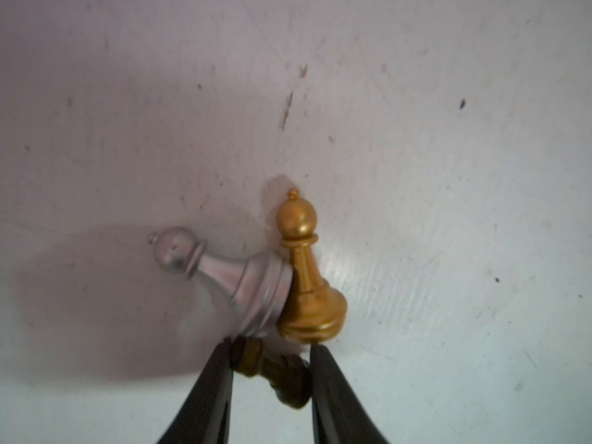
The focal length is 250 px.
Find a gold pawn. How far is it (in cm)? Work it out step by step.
Location: (310, 321)
Edges: (311, 204), (312, 343)
Span in the image = √((312 - 311)² + (343 - 204)²) = 139 px
Real span ≈ 4.4 cm
Distance from the camera = focal length × real span / span in the image = 250 × 4.4 / 139 = 7.9 cm
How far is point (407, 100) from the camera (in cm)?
7.9
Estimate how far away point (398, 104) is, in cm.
7.8
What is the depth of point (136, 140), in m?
0.07
